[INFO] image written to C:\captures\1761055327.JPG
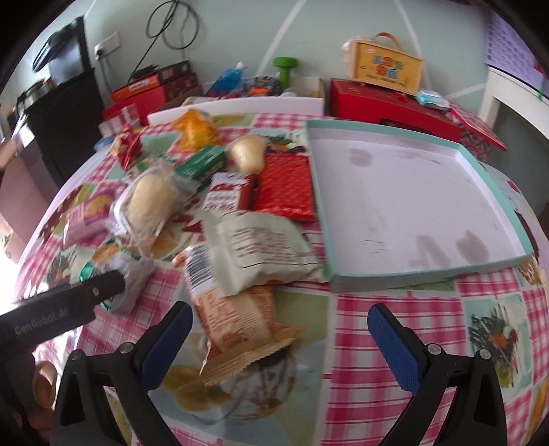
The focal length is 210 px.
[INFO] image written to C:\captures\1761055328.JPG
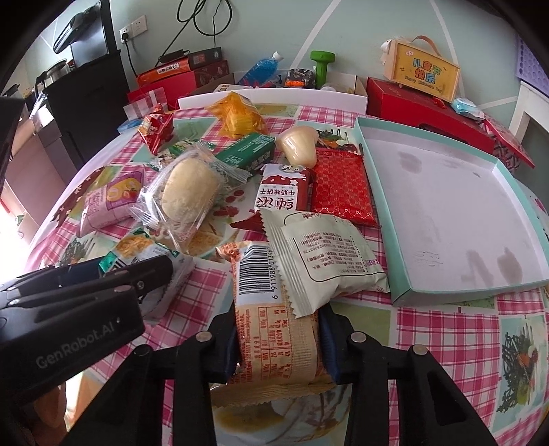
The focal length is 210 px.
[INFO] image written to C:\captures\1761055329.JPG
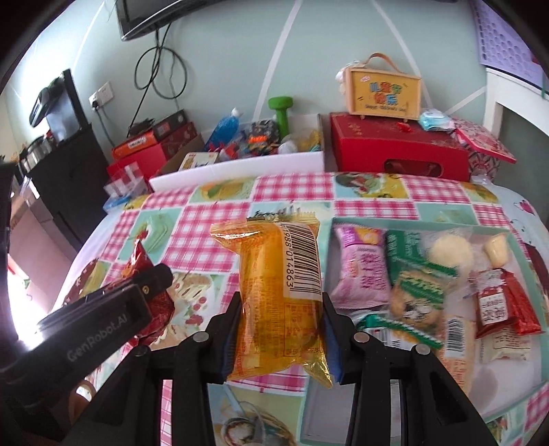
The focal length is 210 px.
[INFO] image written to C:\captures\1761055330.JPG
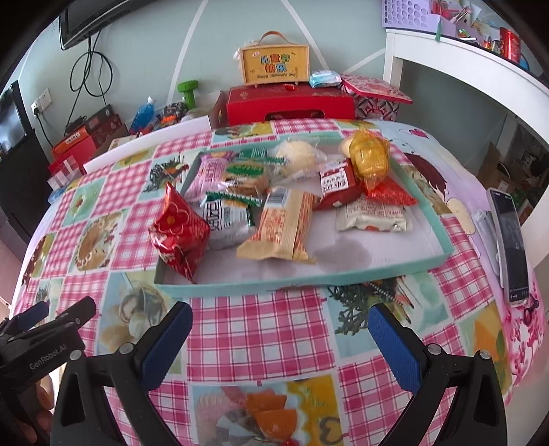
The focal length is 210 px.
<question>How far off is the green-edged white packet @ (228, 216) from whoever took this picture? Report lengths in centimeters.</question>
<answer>~20.7 centimetres</answer>
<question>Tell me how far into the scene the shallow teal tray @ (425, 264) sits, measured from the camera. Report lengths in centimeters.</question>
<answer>~16.7 centimetres</answer>
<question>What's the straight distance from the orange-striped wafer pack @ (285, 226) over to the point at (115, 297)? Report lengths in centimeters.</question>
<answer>~21.1 centimetres</answer>
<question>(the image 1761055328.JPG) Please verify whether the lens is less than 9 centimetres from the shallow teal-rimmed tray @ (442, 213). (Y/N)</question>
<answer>N</answer>
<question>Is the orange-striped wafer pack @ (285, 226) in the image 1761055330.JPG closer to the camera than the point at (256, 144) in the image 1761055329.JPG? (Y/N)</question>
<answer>Y</answer>
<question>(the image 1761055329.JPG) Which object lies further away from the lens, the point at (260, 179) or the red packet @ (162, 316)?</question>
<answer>the point at (260, 179)</answer>
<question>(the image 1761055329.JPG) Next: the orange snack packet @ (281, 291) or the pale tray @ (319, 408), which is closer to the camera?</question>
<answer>the orange snack packet</answer>
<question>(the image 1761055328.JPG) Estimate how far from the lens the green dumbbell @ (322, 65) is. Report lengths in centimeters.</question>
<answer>~43.6 centimetres</answer>
